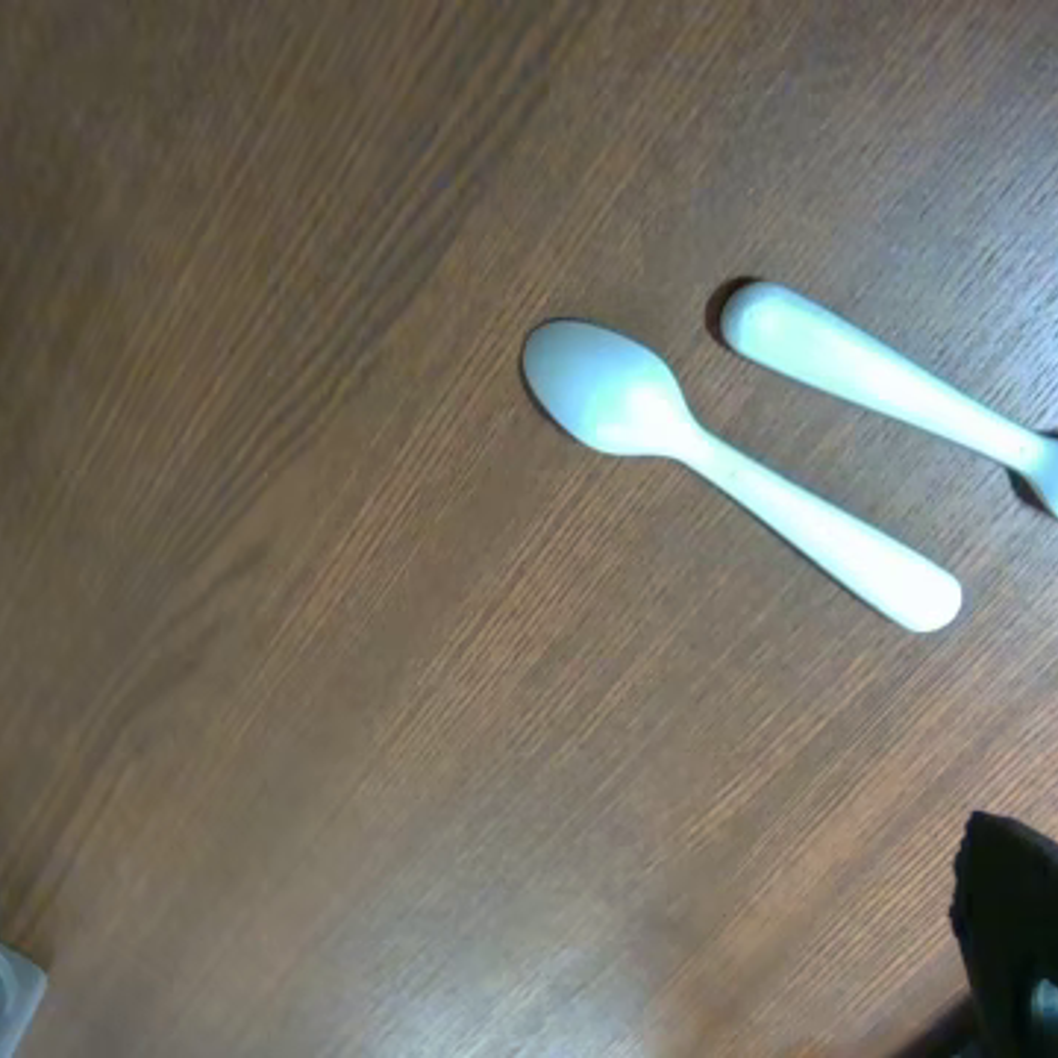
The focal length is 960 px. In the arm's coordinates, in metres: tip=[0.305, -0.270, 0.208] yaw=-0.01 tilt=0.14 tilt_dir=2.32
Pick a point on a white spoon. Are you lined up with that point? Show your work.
White spoon: pixel (603, 383)
Going straight down, the gripper lands at: (519, 416)
Gap right in the picture ≈ 0.025 m
Gap up in the picture ≈ 0.013 m
Picture right, in the arm's axes = (cos(yaw), sin(yaw)) = (cos(-0.01), sin(-0.01)) = (1.000, -0.010)
Picture up, in the arm's axes = (-sin(yaw), cos(yaw)) = (0.010, 1.000)
Move = gap right * picture right + gap up * picture up = 0.025 * (1.000, -0.010) + 0.013 * (0.010, 1.000) = (0.025, 0.013) m
Goal = tip + move = (0.305, -0.270) + (0.025, 0.013) = (0.330, -0.257) m
Distance to move = sqrt(0.025^2 + 0.013^2) = 0.028 m
Lined up (within 0.02 m)? 0.028 >= 0.02, so no
